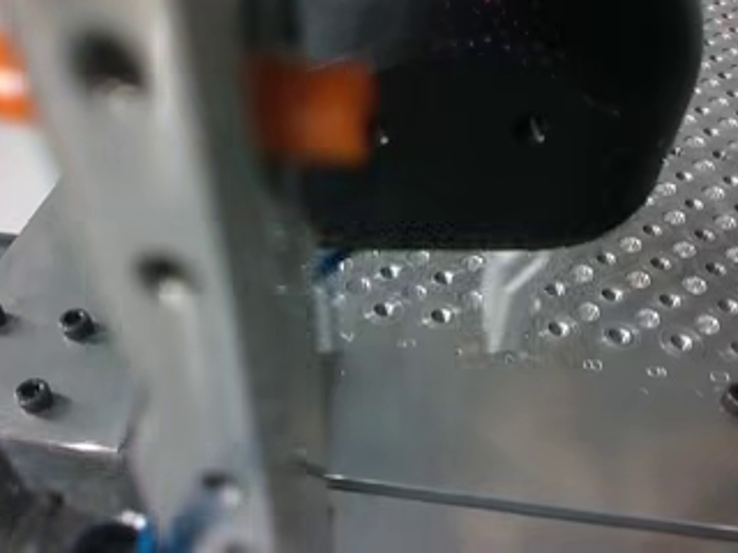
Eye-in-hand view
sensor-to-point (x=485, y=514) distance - 0.189 m
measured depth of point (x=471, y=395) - 0.219 m
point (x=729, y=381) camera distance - 0.226 m
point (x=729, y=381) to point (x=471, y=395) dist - 0.084 m
